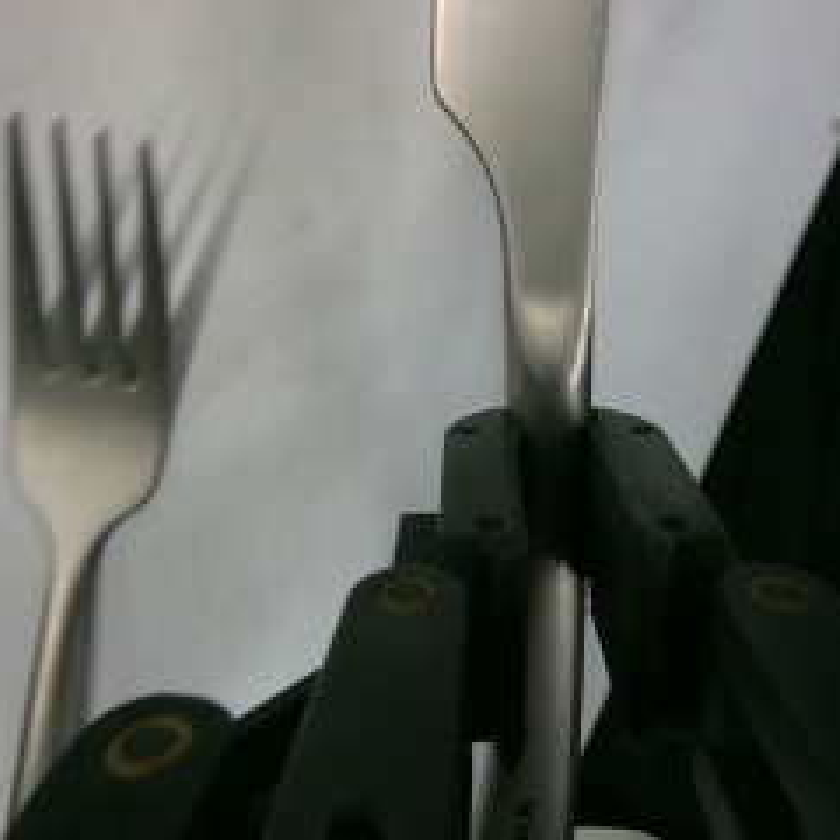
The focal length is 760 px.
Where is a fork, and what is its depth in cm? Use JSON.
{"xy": [92, 376], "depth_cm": 12.4}
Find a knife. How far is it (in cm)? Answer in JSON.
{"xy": [519, 47], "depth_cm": 7.9}
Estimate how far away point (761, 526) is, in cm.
21.6
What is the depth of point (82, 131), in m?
0.12
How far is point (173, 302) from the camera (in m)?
0.13
